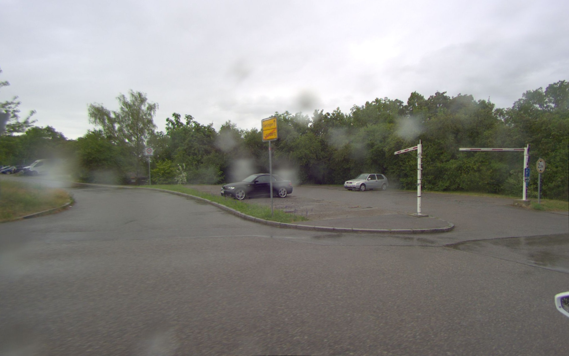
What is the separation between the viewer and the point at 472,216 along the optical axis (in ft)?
33.6

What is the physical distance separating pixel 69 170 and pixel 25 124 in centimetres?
1852

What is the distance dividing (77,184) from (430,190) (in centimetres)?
3700

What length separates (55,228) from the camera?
6.73 metres

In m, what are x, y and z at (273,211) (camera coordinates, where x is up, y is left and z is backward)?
(-0.96, 0.42, -9.33)

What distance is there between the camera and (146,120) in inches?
1695

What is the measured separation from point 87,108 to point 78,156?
35.0ft

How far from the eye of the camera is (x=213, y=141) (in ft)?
128

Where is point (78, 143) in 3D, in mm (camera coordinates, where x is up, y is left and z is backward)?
(4046, 24079, -33716)

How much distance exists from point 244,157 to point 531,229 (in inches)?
1404

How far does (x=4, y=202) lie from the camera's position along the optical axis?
8.25 metres

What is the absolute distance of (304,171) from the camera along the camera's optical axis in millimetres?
33070

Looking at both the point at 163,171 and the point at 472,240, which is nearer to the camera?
the point at 472,240

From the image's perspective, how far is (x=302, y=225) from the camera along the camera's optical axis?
793 centimetres

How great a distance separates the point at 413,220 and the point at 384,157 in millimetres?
19598

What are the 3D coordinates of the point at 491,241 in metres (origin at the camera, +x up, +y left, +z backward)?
(-1.40, -4.90, -6.97)

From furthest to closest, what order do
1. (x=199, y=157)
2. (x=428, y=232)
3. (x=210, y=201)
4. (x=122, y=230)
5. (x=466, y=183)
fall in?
1. (x=199, y=157)
2. (x=466, y=183)
3. (x=210, y=201)
4. (x=428, y=232)
5. (x=122, y=230)

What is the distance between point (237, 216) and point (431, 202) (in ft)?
30.2

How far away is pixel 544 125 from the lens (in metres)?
19.0

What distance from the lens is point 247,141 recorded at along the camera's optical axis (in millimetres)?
34335

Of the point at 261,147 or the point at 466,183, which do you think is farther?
the point at 261,147

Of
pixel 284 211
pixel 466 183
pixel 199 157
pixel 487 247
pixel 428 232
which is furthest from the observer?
pixel 199 157

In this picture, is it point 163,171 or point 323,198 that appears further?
point 163,171
